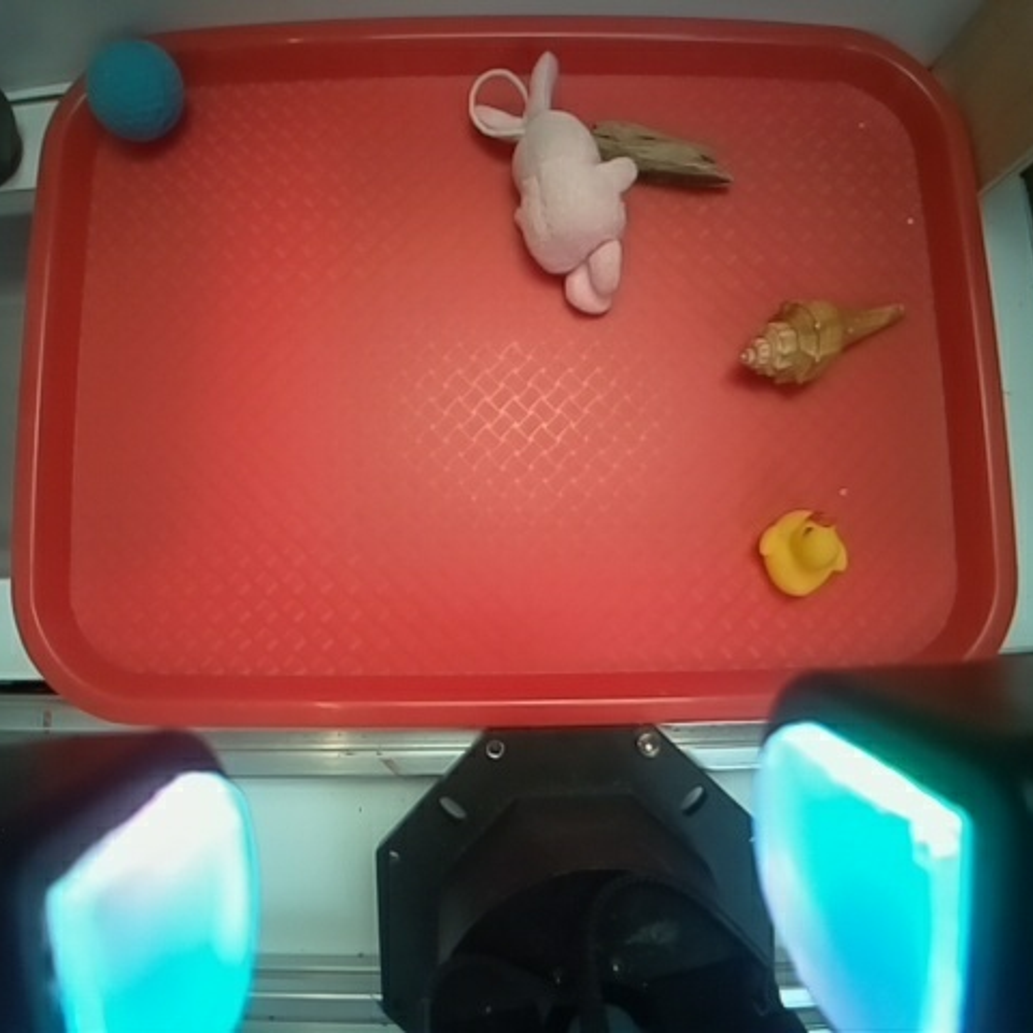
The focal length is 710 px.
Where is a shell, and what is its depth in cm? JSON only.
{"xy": [805, 341], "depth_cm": 29.4}
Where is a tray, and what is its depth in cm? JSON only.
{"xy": [392, 536], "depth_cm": 29.9}
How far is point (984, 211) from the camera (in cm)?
31.0
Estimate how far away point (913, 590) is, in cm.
29.8
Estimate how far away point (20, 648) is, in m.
0.306
